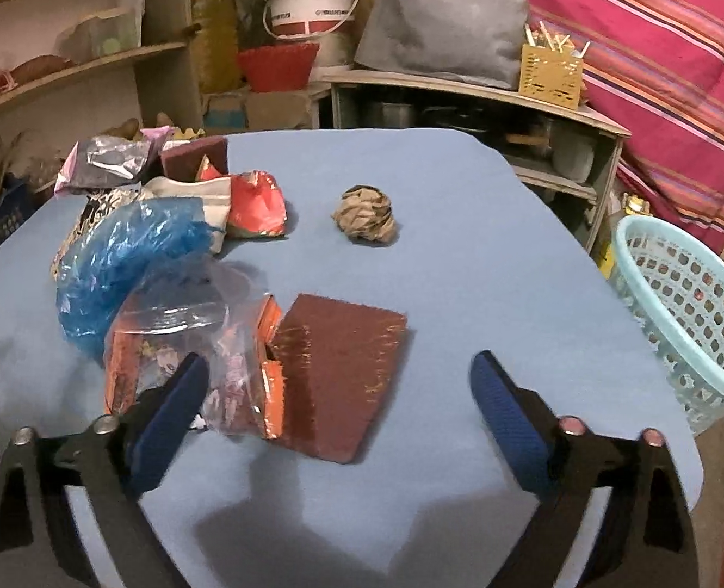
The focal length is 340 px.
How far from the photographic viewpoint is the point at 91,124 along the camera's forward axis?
0.618m

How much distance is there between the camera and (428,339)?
18.9 centimetres

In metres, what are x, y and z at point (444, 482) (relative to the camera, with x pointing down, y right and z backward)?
(0.082, 0.037, -0.127)

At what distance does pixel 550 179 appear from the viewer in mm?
739

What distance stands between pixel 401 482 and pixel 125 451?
0.360ft

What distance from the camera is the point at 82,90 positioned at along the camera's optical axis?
21.37 inches

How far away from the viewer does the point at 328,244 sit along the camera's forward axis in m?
0.259

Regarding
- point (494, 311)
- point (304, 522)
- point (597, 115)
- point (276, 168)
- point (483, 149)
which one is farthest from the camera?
point (597, 115)

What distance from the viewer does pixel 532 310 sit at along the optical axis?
203mm

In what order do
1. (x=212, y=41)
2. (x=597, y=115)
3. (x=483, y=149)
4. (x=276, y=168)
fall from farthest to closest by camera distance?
(x=212, y=41) > (x=597, y=115) > (x=483, y=149) > (x=276, y=168)

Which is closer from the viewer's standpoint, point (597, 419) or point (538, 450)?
point (538, 450)

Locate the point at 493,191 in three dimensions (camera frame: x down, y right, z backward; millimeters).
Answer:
(-108, 145, -335)

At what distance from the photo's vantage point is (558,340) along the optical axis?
0.183 meters

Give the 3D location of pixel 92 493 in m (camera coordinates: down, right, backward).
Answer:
(0.041, -0.051, -0.041)

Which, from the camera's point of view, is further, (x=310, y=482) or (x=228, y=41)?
(x=228, y=41)

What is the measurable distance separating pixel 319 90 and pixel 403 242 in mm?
656

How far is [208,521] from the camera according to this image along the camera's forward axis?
10.7 centimetres

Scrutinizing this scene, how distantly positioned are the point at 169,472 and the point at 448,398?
139 mm

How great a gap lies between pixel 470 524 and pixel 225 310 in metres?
0.134

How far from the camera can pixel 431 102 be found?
2.671ft

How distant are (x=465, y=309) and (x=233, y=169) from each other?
1.080 feet

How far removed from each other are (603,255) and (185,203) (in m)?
1.176

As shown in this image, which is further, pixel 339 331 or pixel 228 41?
pixel 228 41
